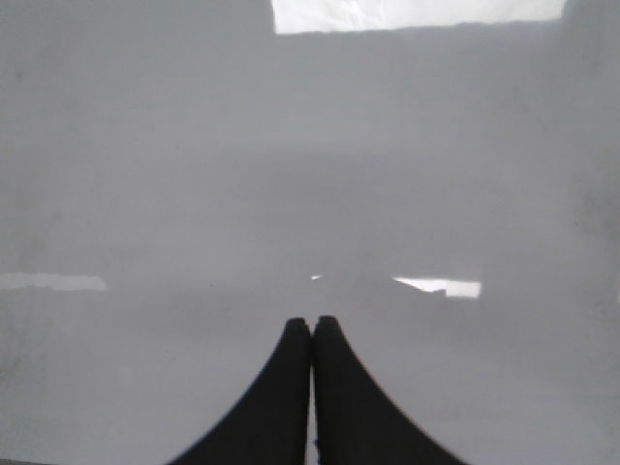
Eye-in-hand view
Query: What distance separates point (x=221, y=92) from the camera in millimeters? Number only.
Result: 262
Query: how far point (x=221, y=92) from point (x=346, y=198)
Use millimeters. Number only.
Result: 90
Query: In this picture, how far from the camera is point (x=42, y=196) in millimeters? Number only.
Result: 272
Query: what is distance of point (x=559, y=387) to the camera
Use millimeters. Number only.
Result: 241
